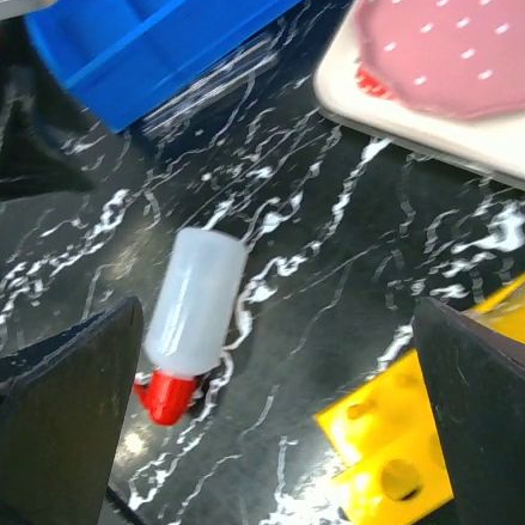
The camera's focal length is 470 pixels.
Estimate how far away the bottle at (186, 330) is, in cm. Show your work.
Real span ≈ 14.8 cm
Opposite edges: (162, 423), (213, 231)
Span in the image = sqrt((213 - 162)^2 + (423 - 231)^2) = 199 px
Depth = focal length * real span / span in the image = 470 * 14.8 / 199 = 35.0 cm
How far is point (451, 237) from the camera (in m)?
0.367
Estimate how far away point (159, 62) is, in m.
0.432
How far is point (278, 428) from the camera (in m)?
0.361
